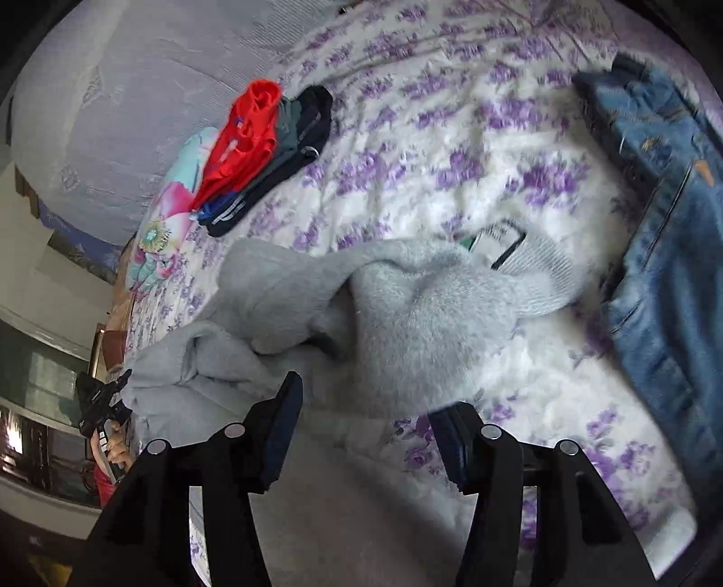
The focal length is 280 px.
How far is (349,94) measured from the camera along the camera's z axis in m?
0.343

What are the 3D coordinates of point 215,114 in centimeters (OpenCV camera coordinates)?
(-42.0, -55.2, 56.5)

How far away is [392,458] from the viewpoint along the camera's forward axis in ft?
0.485

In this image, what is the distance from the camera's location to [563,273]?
0.384 ft

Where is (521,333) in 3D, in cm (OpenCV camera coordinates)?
(8.3, 1.3, 13.0)

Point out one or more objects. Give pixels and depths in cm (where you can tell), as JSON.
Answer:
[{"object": "grey pants", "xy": [406, 316]}, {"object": "bed", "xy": [474, 149], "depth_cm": 18.6}]

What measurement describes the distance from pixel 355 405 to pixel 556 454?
0.129m

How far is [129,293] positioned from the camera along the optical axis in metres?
0.741

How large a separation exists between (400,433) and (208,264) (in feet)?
1.394

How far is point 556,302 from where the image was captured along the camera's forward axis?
118 mm

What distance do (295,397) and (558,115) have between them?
27.7cm

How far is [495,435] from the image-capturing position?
0.234 ft

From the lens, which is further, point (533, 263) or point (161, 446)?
point (533, 263)

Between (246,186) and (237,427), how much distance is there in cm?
37.9

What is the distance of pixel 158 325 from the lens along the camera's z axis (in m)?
0.466

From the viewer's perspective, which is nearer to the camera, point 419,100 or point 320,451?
point 320,451

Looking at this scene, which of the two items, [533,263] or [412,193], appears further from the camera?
[412,193]

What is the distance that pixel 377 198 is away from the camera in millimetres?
228
